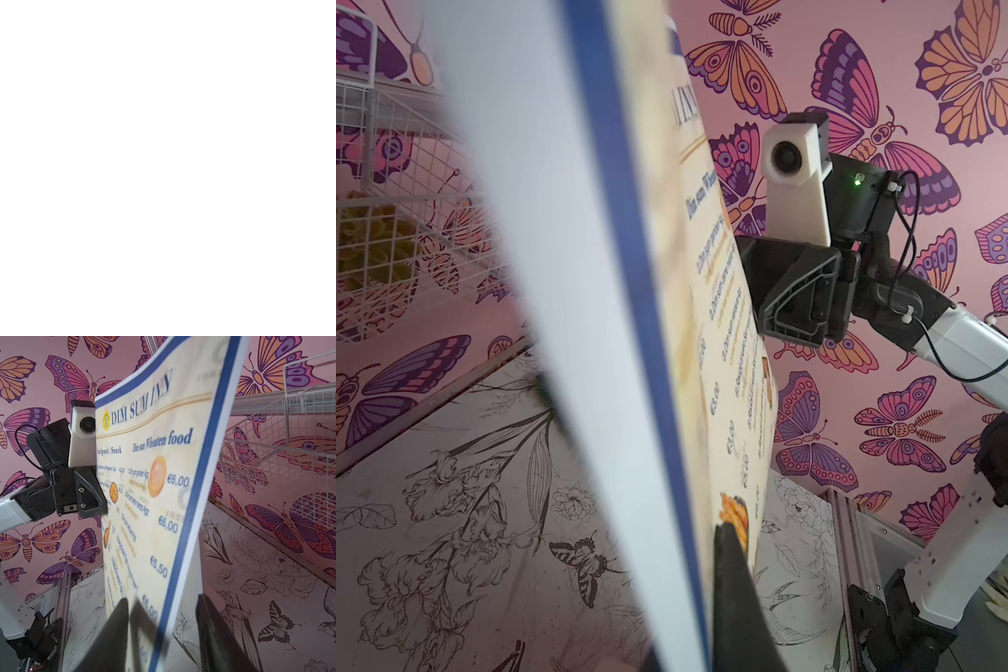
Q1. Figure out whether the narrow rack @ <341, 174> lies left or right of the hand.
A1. Left

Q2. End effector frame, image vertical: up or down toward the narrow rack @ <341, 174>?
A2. Up

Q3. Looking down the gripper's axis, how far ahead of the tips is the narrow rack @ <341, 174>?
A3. 29.5 centimeters

